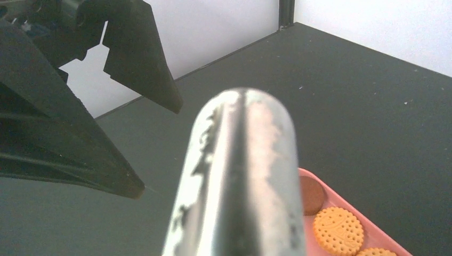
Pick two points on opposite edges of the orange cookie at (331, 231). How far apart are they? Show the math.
Physical span ≈ 4.7 cm
Edges: (314, 231), (363, 231)
Apparent span = 363 - 314 = 49 px
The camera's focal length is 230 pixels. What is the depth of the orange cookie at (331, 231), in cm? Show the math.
Distance from the camera = focal length · physical span / apparent span = 230 · 4.7 / 49 = 22.1 cm
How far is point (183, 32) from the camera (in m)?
0.485
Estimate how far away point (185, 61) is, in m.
0.523
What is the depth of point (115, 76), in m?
0.185
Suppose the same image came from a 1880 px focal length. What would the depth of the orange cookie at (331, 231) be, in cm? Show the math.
Distance from the camera = focal length · physical span / apparent span = 1880 · 4.7 / 49 = 180.3 cm
